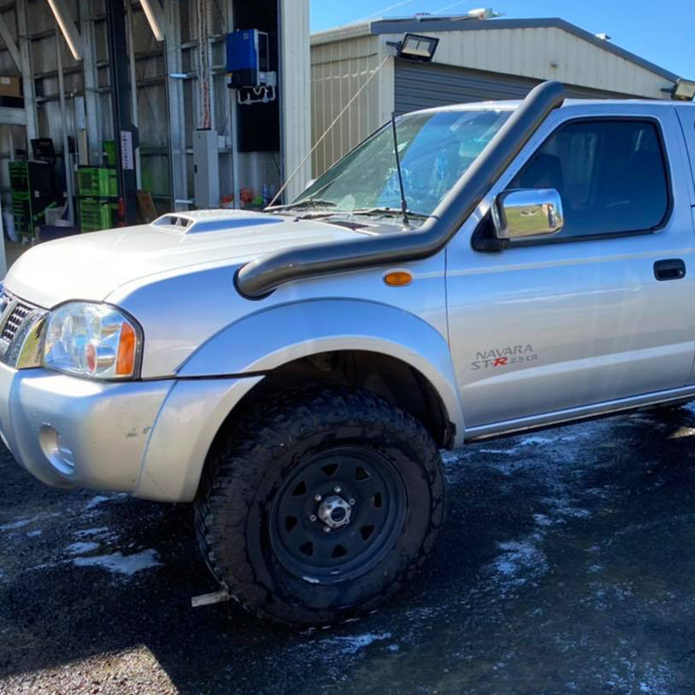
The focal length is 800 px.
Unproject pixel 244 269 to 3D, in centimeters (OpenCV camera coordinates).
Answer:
(-36, -27, 277)

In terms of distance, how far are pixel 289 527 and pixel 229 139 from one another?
9754 mm

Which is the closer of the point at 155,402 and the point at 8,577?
the point at 155,402

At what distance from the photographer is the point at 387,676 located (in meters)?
2.74

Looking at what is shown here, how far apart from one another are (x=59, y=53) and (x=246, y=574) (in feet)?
47.2

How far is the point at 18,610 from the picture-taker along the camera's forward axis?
3.15 meters

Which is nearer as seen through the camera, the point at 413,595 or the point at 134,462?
the point at 134,462

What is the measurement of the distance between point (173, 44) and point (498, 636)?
37.3 ft

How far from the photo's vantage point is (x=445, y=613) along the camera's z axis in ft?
10.3

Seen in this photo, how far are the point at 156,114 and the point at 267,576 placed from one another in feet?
38.1

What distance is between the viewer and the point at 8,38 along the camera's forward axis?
633 inches

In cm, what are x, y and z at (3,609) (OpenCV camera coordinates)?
(-135, 103, 315)

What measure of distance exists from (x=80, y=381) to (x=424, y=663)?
60.4 inches

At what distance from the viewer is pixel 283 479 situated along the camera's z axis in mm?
2889

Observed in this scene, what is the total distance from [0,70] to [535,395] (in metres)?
16.9

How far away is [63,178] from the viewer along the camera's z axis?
50.7ft

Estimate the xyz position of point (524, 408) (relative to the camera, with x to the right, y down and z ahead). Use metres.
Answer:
(0.78, 0.27, 3.52)

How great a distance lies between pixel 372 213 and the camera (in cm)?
367

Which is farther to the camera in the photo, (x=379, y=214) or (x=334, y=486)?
(x=379, y=214)

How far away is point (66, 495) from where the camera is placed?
4290 mm

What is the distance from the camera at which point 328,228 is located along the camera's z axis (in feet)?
11.2
